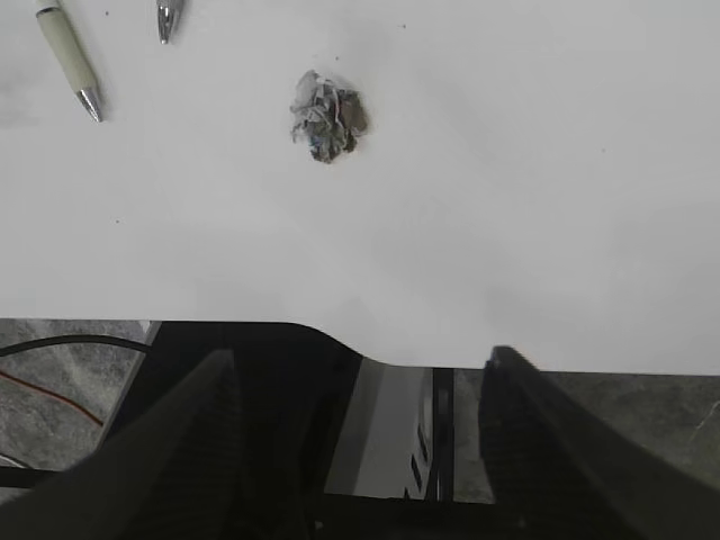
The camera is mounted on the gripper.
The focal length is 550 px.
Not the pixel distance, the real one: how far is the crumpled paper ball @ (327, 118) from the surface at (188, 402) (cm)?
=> Just about 17 cm.
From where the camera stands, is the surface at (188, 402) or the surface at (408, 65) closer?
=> The surface at (188, 402), it seems.
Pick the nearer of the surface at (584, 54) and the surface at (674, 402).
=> The surface at (584, 54) is closer.
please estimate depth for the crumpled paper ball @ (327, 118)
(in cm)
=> Its depth is about 25 cm.
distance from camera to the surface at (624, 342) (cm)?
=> That's 28 cm.
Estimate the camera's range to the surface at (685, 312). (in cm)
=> Around 27 cm.
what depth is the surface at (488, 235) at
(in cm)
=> Its depth is about 27 cm.
